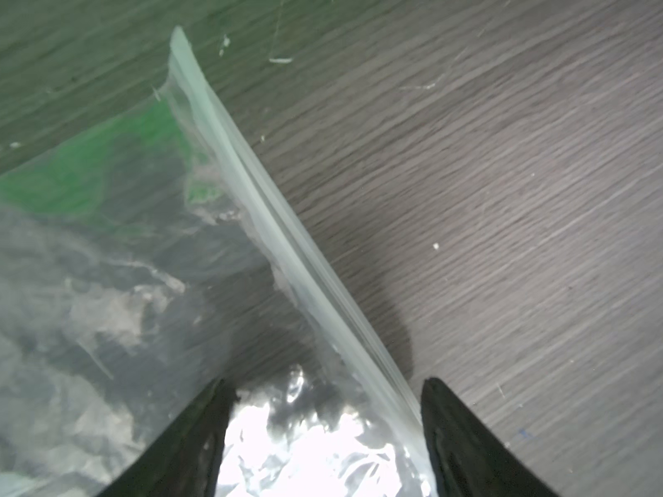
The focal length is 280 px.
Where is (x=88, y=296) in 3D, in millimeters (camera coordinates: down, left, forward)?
(14, 75, 83)

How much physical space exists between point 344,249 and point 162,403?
78 mm

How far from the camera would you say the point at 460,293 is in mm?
106

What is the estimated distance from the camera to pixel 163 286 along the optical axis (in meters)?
0.087

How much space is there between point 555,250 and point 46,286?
17.4 centimetres

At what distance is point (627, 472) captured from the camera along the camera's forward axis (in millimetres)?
129

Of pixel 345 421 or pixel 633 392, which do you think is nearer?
pixel 345 421

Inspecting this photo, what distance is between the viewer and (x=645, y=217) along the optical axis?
115 mm

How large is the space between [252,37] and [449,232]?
0.292 feet

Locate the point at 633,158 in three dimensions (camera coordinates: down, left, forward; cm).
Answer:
(-3.3, -11.6, 11.1)

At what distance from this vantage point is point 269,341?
95 millimetres

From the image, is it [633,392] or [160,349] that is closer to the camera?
[160,349]

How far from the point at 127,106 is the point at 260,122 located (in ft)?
0.128

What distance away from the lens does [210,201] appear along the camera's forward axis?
0.086 metres

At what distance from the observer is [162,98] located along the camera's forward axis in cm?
8.0

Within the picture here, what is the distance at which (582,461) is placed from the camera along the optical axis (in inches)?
4.89

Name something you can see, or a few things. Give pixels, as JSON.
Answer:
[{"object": "clear zip-top bag", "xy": [87, 280]}]

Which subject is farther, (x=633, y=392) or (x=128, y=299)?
(x=633, y=392)
